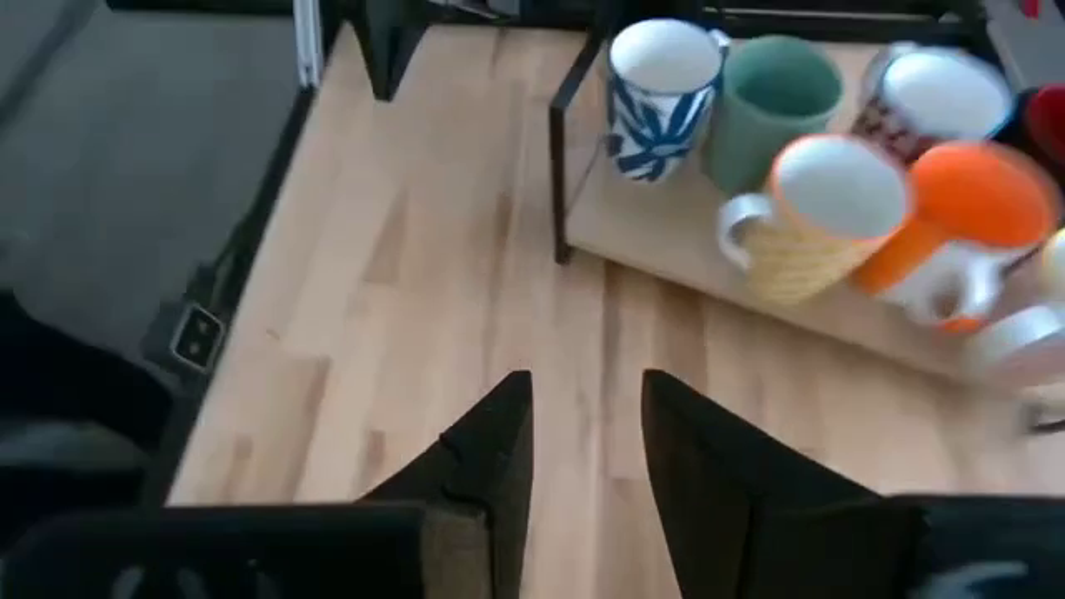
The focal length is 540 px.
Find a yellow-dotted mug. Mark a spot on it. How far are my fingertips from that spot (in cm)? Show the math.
Where the fingertips would meet: at (595, 393), depth ~ 10.9 cm
Yellow-dotted mug: at (834, 208), depth ~ 35.0 cm
Ahead = object depth - fingertip depth = 35.0 - 10.9 = 24.1 cm
Right of the fingertips ~ 17.9 cm
Down from the fingertips ~ -7.9 cm
Straight-line distance = sqrt(ahead**2 + right**2 + down**2) = sqrt(24.1**2 + 17.9**2 + (-7.9)**2) = 31.0 cm
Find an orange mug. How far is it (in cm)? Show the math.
Position in the image: (985, 192)
Opposite edges: (912, 319), (1011, 149)
Apparent span = sqrt((1011 - 912)**2 + (319 - 149)**2) = 197 px
Real span ~ 12.8 cm
Distance from the camera = focal length * real span / apparent span = 540 * 12.8 / 197 = 35.1 cm
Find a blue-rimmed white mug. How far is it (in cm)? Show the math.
Position in the image: (668, 55)
Opposite edges: (607, 89), (708, 111)
Apparent span = sqrt((708 - 607)**2 + (111 - 89)**2) = 103 px
Real span ~ 7.5 cm
Distance from the camera = focal length * real span / apparent span = 540 * 7.5 / 103 = 39.3 cm
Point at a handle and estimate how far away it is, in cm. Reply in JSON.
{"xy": [749, 207], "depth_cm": 34.4}
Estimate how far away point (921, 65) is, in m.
0.39
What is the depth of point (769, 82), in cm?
43.0
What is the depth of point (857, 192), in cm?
34.9
